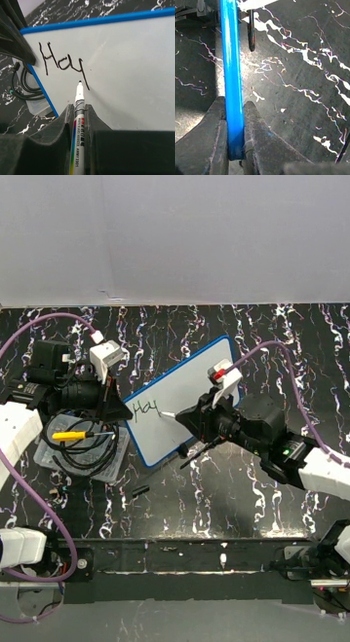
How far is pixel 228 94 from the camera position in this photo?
107mm

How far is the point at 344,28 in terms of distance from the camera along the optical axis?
0.414 m

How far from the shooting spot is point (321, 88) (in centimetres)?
39.2

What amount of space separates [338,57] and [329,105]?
0.203 ft

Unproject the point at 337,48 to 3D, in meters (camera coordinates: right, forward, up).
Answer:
(0.094, 0.406, 0.050)

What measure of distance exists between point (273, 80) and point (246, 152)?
10.96 inches

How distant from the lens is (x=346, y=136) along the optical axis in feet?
1.335

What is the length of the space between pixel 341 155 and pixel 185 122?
201 millimetres

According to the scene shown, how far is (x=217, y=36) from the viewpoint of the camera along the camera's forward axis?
33.3 cm

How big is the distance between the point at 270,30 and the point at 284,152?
289 mm

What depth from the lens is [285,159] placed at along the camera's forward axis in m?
0.081

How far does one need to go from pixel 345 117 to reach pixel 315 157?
66 mm

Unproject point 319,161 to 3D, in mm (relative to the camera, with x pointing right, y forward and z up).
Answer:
(66, 386, -87)

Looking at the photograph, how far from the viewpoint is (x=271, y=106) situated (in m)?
0.360

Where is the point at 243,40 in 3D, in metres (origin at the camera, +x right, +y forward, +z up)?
(-0.021, 0.347, 0.052)

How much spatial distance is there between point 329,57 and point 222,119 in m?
0.308

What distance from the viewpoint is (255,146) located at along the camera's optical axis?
9.0 centimetres

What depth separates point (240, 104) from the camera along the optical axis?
10.8 centimetres
